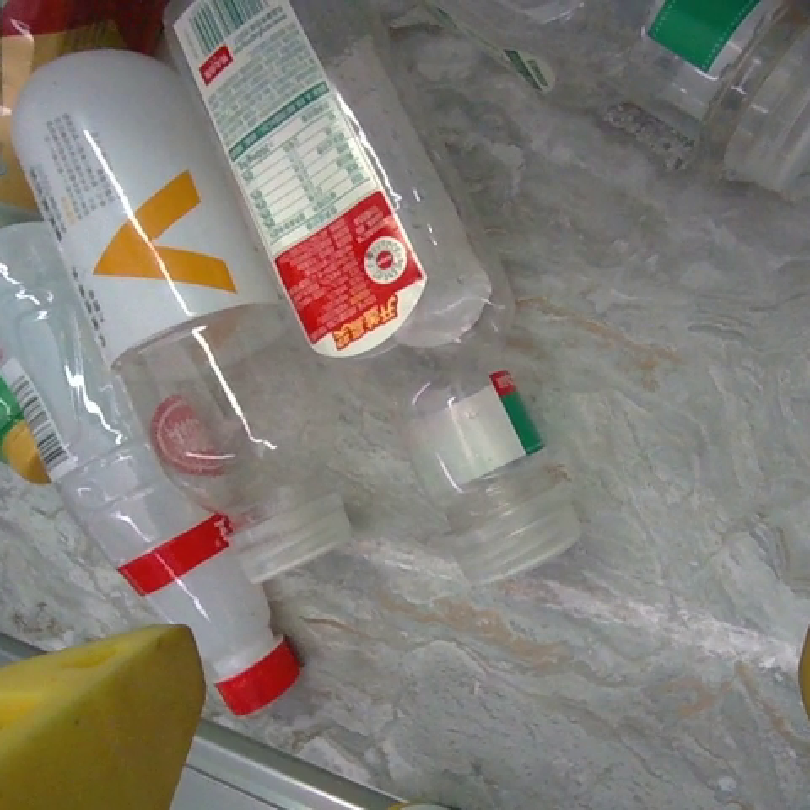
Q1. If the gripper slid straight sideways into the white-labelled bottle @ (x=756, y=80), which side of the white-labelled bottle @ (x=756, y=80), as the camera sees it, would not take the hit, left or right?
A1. right

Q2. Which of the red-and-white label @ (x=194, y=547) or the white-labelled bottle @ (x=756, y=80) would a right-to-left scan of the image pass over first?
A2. the white-labelled bottle

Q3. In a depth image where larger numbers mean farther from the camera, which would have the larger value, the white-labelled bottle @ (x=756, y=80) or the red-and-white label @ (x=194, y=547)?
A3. the red-and-white label

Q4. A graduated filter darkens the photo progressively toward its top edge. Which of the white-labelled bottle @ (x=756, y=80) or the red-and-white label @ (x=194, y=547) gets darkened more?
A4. the white-labelled bottle

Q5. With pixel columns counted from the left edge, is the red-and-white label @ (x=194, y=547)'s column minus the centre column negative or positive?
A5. negative

